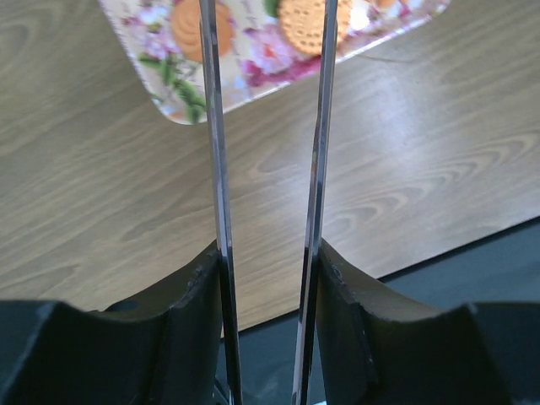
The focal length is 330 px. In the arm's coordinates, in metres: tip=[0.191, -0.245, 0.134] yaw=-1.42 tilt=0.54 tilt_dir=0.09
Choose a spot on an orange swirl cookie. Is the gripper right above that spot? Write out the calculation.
Orange swirl cookie: pixel (186, 13)
Where the gripper would land: (265, 174)
Error right in the image ≈ -0.049 m
Error up in the image ≈ 0.115 m
Image right, in the arm's axes = (cos(yaw), sin(yaw)) = (cos(-1.42), sin(-1.42)) = (0.150, -0.989)
Image up, in the arm's axes = (-sin(yaw), cos(yaw)) = (0.989, 0.150)
Move = error right × image right + error up × image up = -0.049 × (0.150, -0.989) + 0.115 × (0.989, 0.150) = (0.106, 0.066) m
Goal = tip + move = (0.191, -0.245) + (0.106, 0.066) = (0.297, -0.179) m
Length of the move = √(0.106² + 0.066²) = 0.125 m
Lined up (within 0.02 m)? 0.125 ≥ 0.02, so no
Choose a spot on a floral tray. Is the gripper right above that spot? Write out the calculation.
Floral tray: pixel (156, 31)
Where the gripper would land: (265, 174)
Error right in the image ≈ -0.073 m
Error up in the image ≈ 0.105 m
Image right, in the arm's axes = (cos(yaw), sin(yaw)) = (cos(-1.42), sin(-1.42)) = (0.150, -0.989)
Image up, in the arm's axes = (-sin(yaw), cos(yaw)) = (0.989, 0.150)
Move = error right × image right + error up × image up = -0.073 × (0.150, -0.989) + 0.105 × (0.989, 0.150) = (0.093, 0.088) m
Goal = tip + move = (0.191, -0.245) + (0.093, 0.088) = (0.284, -0.157) m
Length of the move = √(0.093² + 0.088²) = 0.128 m
Lined up (within 0.02 m)? 0.128 ≥ 0.02, so no
